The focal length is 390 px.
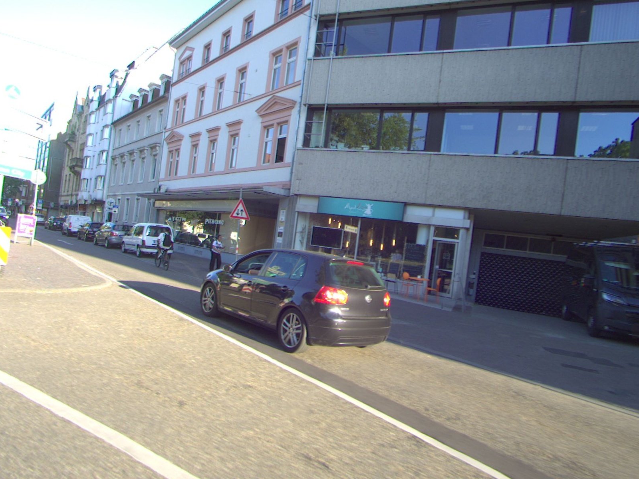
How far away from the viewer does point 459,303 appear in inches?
562

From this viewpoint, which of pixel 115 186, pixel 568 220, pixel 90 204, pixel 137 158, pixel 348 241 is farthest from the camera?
pixel 90 204

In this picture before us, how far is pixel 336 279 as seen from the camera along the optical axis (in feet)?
17.6

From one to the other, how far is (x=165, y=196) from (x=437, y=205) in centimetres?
1899

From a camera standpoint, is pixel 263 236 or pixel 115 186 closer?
pixel 263 236

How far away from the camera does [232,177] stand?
75.4ft

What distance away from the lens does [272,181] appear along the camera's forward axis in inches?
780

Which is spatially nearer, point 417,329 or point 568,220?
point 417,329

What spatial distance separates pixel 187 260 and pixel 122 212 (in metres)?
20.0

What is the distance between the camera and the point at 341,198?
16852 mm

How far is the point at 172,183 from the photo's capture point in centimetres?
2981

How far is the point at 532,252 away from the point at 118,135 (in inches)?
1635

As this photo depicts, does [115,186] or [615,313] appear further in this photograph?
[115,186]

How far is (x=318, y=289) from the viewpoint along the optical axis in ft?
17.9

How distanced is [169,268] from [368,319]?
12.3 m

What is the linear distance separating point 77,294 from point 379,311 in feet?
20.7

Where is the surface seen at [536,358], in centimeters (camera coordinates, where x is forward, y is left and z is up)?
(733, -411, -217)

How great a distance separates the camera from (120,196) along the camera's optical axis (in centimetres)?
3945

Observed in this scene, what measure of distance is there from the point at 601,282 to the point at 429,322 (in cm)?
467

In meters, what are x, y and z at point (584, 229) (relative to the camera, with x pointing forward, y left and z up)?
(15.01, -10.27, 0.36)

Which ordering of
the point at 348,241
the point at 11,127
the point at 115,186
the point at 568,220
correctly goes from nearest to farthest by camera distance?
1. the point at 11,127
2. the point at 568,220
3. the point at 348,241
4. the point at 115,186

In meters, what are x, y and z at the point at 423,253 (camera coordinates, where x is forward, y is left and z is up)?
(15.81, -4.23, -0.56)

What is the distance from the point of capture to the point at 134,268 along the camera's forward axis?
1544cm
